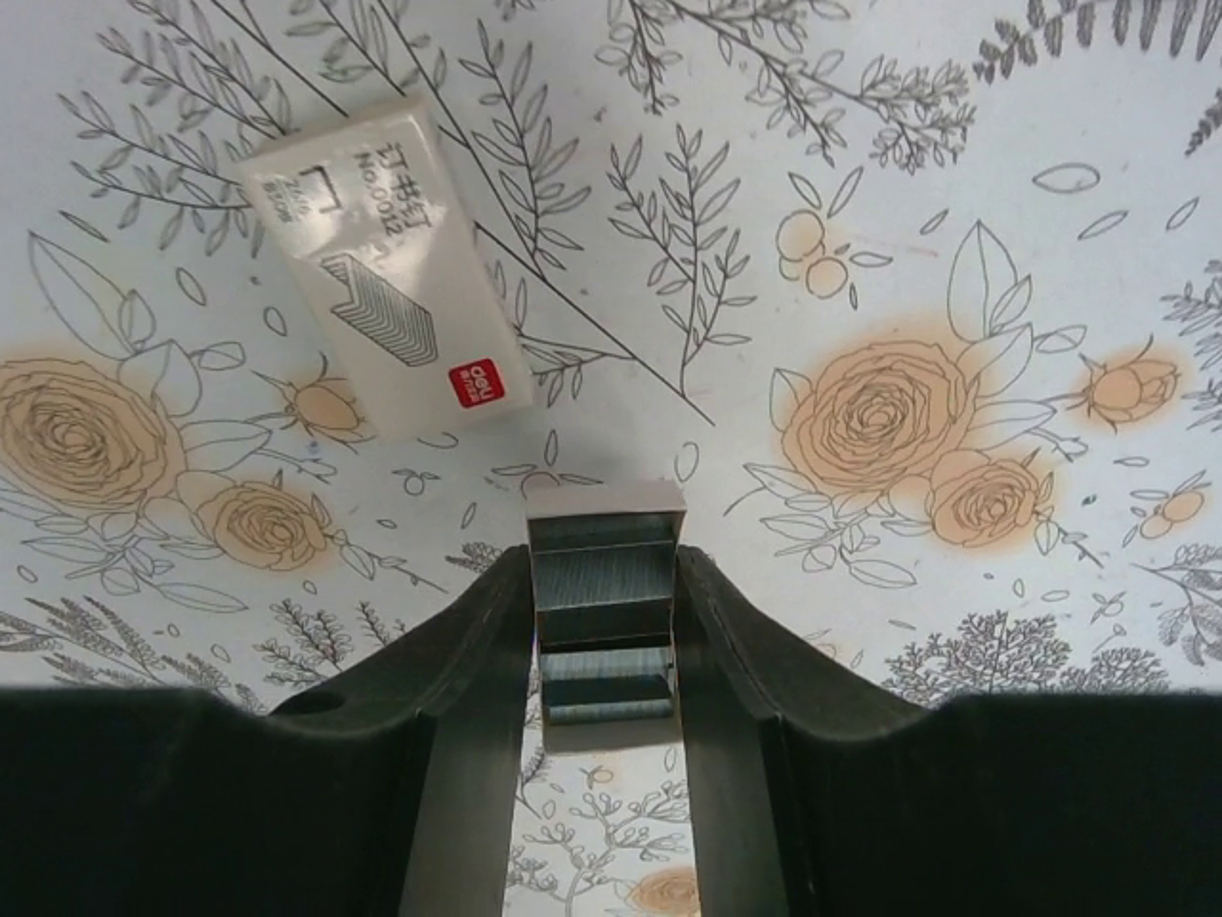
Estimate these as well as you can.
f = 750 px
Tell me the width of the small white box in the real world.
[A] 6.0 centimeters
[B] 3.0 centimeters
B
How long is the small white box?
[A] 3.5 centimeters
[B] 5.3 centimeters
B
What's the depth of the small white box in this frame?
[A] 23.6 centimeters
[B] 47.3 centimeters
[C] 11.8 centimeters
C
